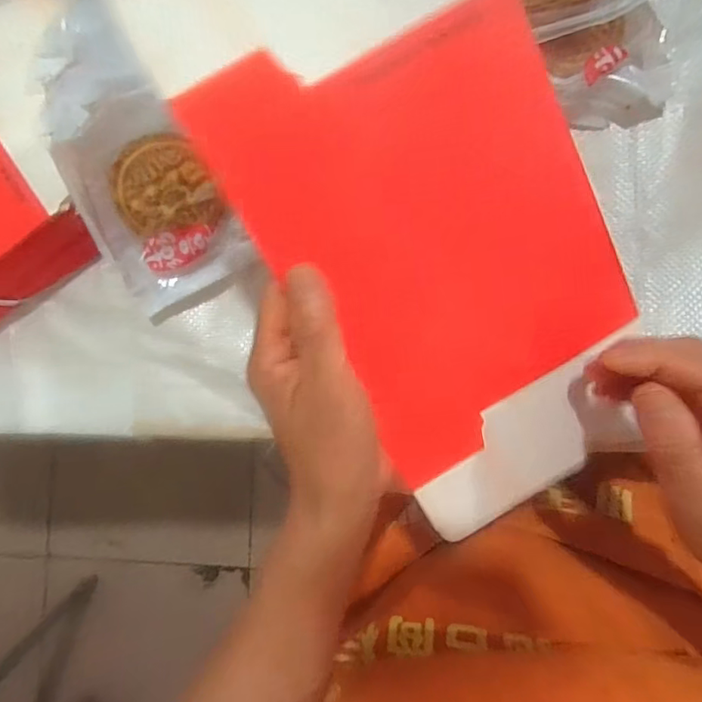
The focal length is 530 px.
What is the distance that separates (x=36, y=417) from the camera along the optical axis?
15.57 inches

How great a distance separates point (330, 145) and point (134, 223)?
180 millimetres

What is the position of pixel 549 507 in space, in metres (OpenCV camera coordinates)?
(0.161, 0.124, 0.428)

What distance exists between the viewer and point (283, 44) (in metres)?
0.204

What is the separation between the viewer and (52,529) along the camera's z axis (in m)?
1.108

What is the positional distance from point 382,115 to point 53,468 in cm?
112.0

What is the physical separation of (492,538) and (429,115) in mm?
298

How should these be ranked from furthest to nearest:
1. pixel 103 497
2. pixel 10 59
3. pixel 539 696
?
pixel 103 497 > pixel 10 59 > pixel 539 696

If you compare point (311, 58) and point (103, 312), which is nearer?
point (311, 58)

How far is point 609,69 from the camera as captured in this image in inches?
12.09

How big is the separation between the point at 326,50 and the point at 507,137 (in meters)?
0.083

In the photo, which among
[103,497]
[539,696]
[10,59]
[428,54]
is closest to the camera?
[428,54]

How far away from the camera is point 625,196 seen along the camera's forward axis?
34.5 centimetres

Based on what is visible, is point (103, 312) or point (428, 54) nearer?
point (428, 54)

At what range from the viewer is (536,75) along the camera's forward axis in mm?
210

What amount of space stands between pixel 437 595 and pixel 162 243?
297 mm

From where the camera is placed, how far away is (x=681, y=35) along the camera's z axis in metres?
0.328

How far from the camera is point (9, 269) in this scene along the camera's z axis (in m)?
0.352

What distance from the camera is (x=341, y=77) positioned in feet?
0.656

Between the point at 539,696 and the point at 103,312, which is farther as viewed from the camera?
the point at 103,312

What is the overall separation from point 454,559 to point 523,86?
31.0 cm

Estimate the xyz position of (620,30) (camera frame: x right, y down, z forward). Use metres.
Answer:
(0.173, -0.206, 0.321)

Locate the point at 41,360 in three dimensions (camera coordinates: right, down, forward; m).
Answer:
(-0.220, 0.005, 0.393)
